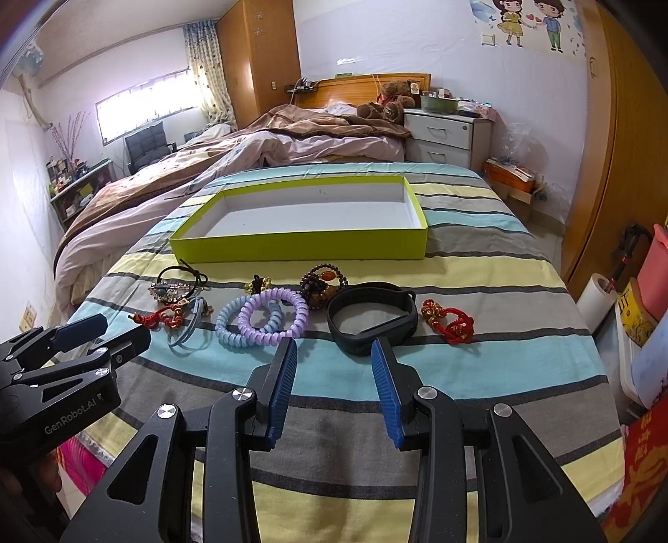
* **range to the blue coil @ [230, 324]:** 8in
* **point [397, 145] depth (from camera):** 47in
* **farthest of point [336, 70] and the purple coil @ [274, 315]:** point [336, 70]
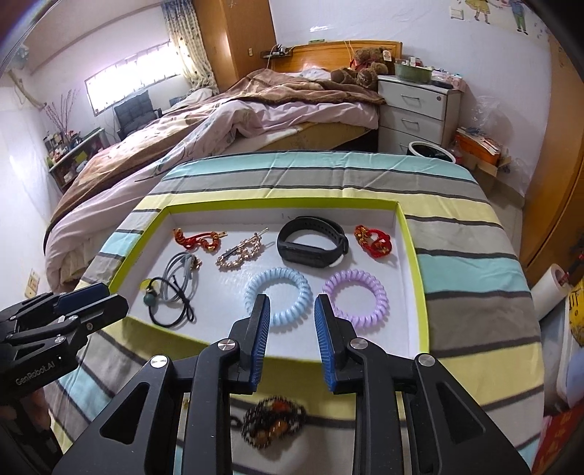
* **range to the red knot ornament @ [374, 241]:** 8in
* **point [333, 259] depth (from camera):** 8in
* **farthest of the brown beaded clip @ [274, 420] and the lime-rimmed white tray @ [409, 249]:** the lime-rimmed white tray
